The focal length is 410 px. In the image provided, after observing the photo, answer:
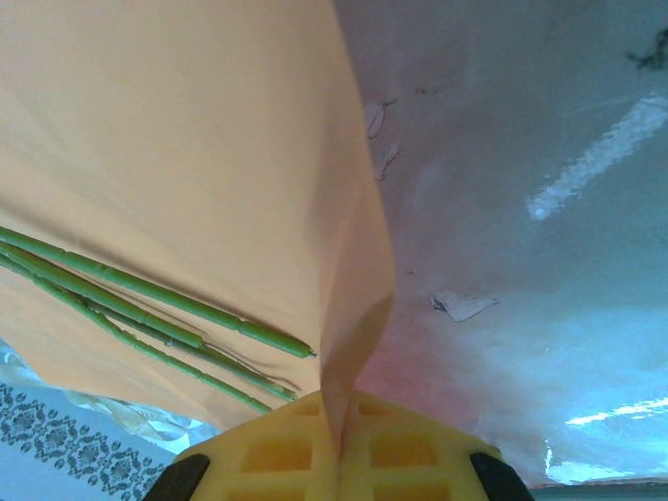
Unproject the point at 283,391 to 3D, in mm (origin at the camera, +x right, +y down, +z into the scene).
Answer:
(-26, 70, 211)

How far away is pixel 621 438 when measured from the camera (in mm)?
129

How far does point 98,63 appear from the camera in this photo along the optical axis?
9.1 centimetres

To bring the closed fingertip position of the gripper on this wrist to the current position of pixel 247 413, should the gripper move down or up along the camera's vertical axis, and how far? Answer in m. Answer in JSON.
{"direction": "down", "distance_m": 0.069}

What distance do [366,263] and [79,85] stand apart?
0.275 ft

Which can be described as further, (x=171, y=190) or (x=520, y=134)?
(x=171, y=190)

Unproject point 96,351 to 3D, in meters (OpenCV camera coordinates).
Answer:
(-0.173, 0.070, 0.296)

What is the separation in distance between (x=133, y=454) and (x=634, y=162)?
0.825 metres

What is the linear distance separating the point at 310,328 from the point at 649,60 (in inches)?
4.86

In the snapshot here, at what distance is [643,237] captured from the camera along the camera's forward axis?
7.4 cm

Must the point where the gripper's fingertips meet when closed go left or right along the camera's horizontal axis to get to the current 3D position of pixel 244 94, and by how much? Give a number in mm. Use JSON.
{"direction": "left", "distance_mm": 19}

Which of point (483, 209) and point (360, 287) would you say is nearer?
point (483, 209)

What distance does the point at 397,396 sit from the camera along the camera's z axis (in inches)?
6.77

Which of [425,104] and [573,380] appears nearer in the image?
[425,104]

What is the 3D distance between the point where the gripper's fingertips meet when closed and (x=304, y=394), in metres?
0.118

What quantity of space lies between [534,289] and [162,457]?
0.783m

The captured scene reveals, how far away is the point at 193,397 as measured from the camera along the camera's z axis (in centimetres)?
29.5

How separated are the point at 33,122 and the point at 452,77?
119mm

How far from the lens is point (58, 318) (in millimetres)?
273

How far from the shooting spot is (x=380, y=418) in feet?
0.247

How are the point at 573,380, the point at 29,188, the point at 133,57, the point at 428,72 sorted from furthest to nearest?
1. the point at 29,188
2. the point at 573,380
3. the point at 133,57
4. the point at 428,72

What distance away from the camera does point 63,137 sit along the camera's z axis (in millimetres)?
119

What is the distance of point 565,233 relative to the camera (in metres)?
0.079

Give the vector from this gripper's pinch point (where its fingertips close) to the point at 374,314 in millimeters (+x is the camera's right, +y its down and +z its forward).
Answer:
(12, -17, 32)

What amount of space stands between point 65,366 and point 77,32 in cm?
35.4

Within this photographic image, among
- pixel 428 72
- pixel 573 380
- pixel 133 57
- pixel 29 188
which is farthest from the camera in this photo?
pixel 29 188

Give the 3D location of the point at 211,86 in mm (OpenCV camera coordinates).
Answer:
(-25, -35, 84)
